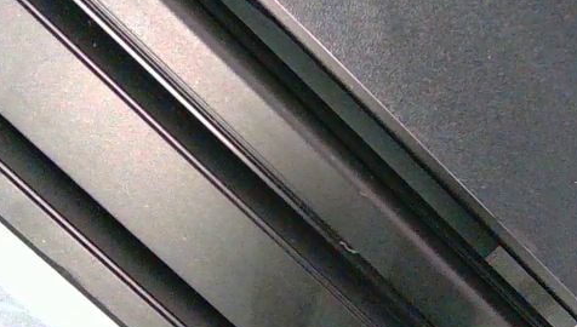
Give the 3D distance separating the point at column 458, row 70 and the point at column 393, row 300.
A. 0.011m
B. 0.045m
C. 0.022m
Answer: B. 0.045m
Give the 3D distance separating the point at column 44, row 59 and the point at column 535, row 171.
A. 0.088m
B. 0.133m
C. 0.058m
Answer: A. 0.088m
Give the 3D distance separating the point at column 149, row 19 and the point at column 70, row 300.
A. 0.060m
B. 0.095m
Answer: A. 0.060m
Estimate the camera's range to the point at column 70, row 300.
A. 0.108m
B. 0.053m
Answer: A. 0.108m
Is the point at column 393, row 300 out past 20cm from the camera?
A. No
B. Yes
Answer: A. No
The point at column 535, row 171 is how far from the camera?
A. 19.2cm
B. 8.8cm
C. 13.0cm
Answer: B. 8.8cm
